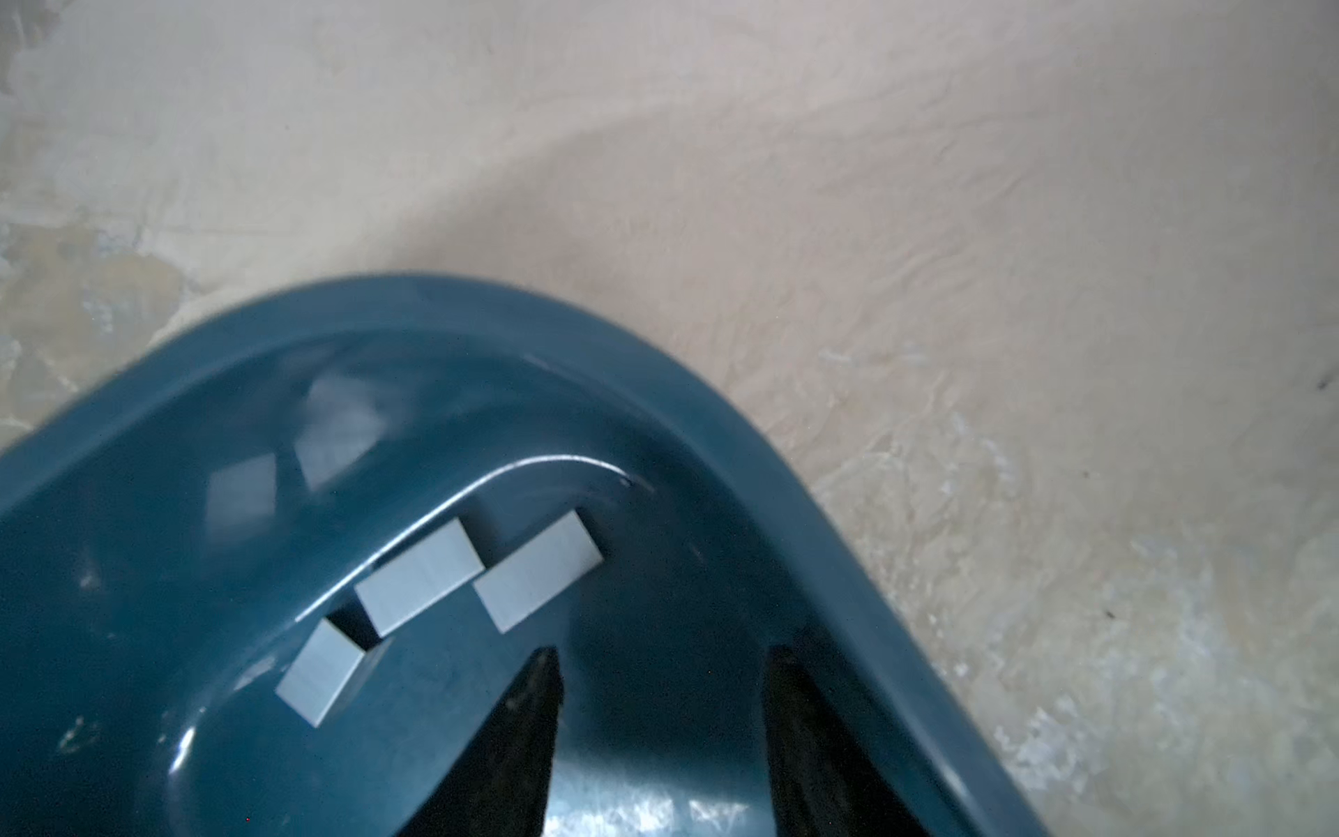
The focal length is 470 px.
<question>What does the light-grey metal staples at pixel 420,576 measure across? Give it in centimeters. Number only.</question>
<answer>1.3</answer>
